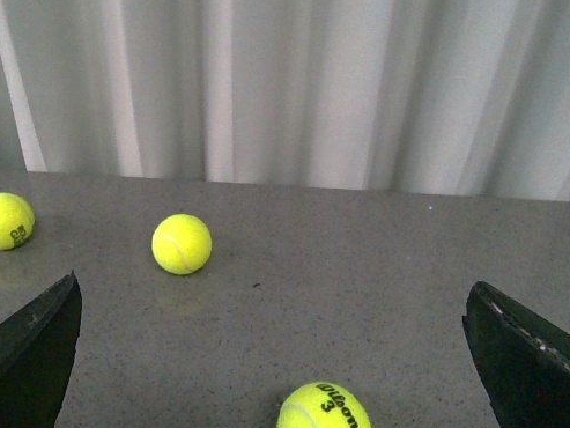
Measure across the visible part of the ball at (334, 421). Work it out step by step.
True size ~ 6.3 cm
Endpoints: (278, 421), (369, 421)
Size in the image = 369 - 278 = 91 px
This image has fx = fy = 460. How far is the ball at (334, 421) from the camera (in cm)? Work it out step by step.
Depth = focal length * true size / size in the image = 460 * 6.3 / 91 = 31.8 cm
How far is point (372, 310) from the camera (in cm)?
48.0
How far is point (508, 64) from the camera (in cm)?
60.5
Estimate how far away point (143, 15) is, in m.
0.597
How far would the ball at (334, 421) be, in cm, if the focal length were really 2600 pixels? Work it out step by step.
Depth = focal length * true size / size in the image = 2600 * 6.3 / 91 = 180.0 cm
